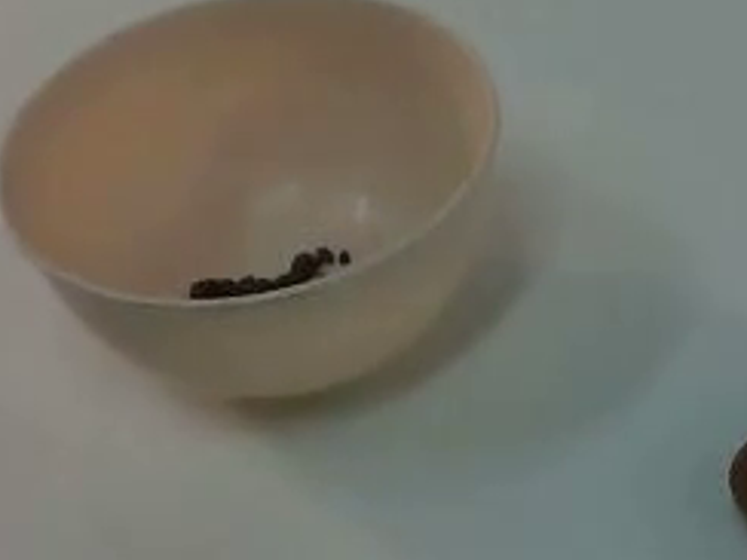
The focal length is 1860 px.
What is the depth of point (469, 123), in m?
0.555
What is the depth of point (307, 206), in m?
0.613
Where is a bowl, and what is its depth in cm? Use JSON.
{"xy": [237, 136], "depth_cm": 60.5}
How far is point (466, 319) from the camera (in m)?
0.587
